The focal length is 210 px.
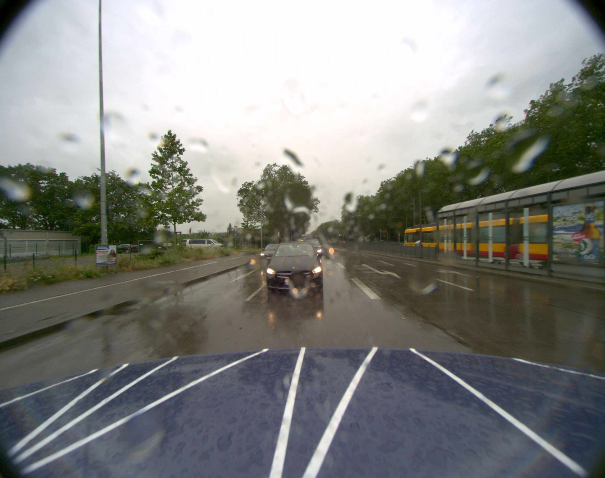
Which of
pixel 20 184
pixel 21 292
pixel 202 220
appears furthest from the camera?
pixel 20 184

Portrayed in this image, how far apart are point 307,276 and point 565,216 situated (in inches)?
315

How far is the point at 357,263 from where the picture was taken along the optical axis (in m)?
14.8

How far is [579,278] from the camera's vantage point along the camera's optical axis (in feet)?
20.2

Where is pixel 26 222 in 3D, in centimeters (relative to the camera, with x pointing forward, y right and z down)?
(4041, -5282, -357)

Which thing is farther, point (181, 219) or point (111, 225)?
point (111, 225)

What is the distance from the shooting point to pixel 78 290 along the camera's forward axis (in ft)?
22.8

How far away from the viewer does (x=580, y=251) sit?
20.0 ft

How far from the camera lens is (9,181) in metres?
36.6

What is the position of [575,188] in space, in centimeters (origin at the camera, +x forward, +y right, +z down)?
(634, 809, -157)

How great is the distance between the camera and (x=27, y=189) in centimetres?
3691

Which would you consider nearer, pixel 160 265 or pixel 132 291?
pixel 132 291

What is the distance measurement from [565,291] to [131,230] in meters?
54.9

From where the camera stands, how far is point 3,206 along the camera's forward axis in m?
39.9

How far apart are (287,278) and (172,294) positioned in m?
4.18

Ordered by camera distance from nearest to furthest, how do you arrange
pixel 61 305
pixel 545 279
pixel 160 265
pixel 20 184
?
1. pixel 61 305
2. pixel 545 279
3. pixel 160 265
4. pixel 20 184

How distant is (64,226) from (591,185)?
64.9m

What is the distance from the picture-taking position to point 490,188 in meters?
41.4

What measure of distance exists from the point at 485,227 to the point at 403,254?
706 centimetres

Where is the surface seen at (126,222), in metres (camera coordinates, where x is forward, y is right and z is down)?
(39.06, -32.52, -3.50)

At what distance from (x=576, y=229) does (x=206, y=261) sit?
1830cm

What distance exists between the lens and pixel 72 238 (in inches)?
1449

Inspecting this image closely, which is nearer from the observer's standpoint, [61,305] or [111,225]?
[61,305]
